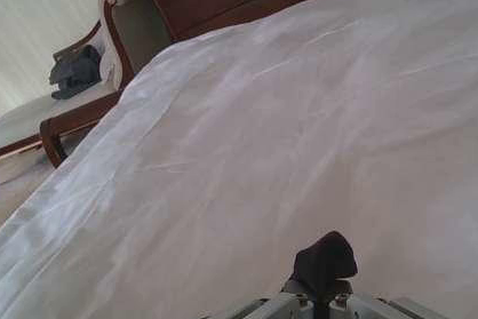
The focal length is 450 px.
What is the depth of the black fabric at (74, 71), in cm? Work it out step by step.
Physical size: about 39.0 cm
Edge pixels: (51, 83), (100, 59)
Size in the image = sqrt((100 - 51)^2 + (83 - 59)^2) = 55 px
Distance = focal length * physical size / size in the image = 450 * 39.0 / 55 = 319.1 cm
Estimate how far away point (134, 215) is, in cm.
57.5
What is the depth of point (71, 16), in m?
3.376
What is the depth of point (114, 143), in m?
0.859
